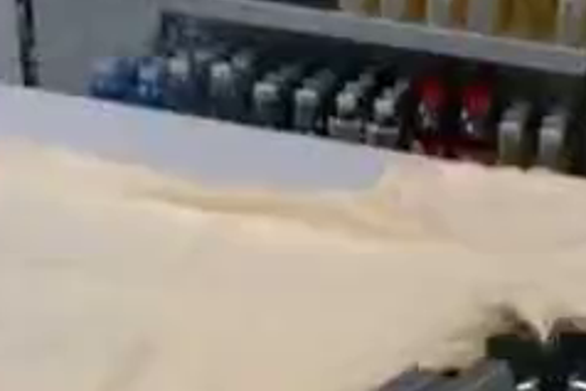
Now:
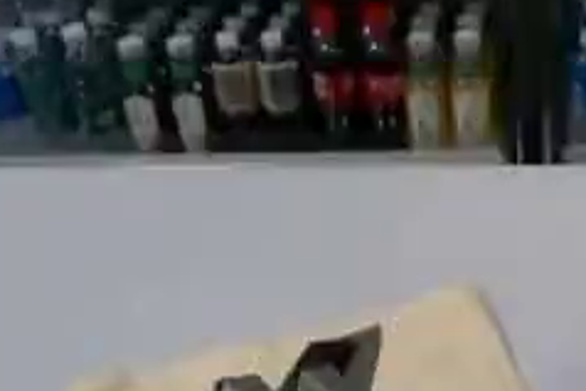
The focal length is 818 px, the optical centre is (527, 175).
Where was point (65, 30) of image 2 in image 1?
[214, 68]
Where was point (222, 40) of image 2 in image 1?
[343, 99]
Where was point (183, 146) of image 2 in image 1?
hidden
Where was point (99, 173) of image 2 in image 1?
[305, 139]
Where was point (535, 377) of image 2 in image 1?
out of view
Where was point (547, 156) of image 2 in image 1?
out of view
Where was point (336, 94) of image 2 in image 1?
hidden
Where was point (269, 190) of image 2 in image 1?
[429, 171]
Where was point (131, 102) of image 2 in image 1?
hidden
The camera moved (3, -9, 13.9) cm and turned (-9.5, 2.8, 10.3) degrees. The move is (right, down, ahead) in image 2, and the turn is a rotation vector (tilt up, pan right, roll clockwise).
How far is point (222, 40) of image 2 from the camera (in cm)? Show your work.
Match in image 1: (343, 99)
Lens distortion: small
Corrected for the turn = (343, 99) rotated by (9.5, -2.8, -10.3) degrees = (272, -3)
Parallax in x = 272 - 222 = 50 px
Pixels from centre = 272 - 527 = -255 px
Depth = (focal length * move right - pixels from centre * move ahead) / parallax = (818 * 3 - (-255) * 13.9) / 50 = (2454 - (-3544.5)) / 50 = 5998.5 / 50 = 120.0 cm
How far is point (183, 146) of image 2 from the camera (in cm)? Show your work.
Match in image 1: hidden, so can't triangulate
Depth by eye ≈ 126.7 cm
